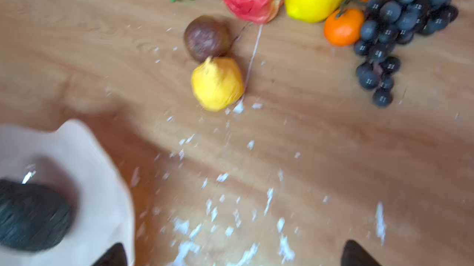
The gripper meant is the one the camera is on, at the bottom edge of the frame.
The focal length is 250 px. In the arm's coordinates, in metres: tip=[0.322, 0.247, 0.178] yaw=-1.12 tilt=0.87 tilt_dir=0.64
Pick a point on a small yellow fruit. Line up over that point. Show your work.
Small yellow fruit: pixel (217, 80)
Going straight down, the gripper lands at: (270, 231)
Gap right in the picture ≈ -0.040 m
Gap up in the picture ≈ 0.133 m
Picture right, in the arm's axes = (cos(yaw), sin(yaw)) = (cos(-1.12), sin(-1.12)) = (0.436, -0.900)
Picture up, in the arm's axes = (-sin(yaw), cos(yaw)) = (0.900, 0.436)
Move = gap right * picture right + gap up * picture up = -0.040 * (0.436, -0.900) + 0.133 * (0.900, 0.436) = (0.102, 0.094) m
Target = tip + move = (0.322, 0.247) + (0.102, 0.094) = (0.424, 0.341) m
Length of the move = sqrt(0.102^2 + 0.094^2) = 0.139 m
Lined up to begin with (within 0.02 m)? 0.139 >= 0.02, so no
